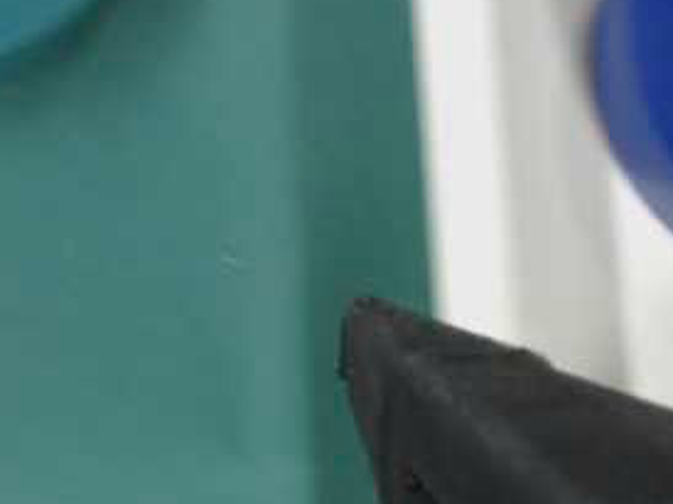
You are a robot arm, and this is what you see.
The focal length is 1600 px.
Question: From the camera, how far is the surface at [337, 220]?
A: 39 centimetres
B: 26 centimetres
C: 18 centimetres
Answer: B

Question: Judging from the image, how far is the surface at [163, 443] from the surface at [8, 239], in cm? No need to be exact.
Answer: 4 centimetres

Question: Is the surface at [143, 301] nearer the camera than the surface at [507, 497], or is it the reverse?
A: the surface at [143, 301]
B: the surface at [507, 497]
Answer: B

Question: Give the depth of the surface at [8, 239] relative to the camera.
A: 5 centimetres
B: 11 centimetres
C: 25 centimetres
D: 2 centimetres
Answer: C

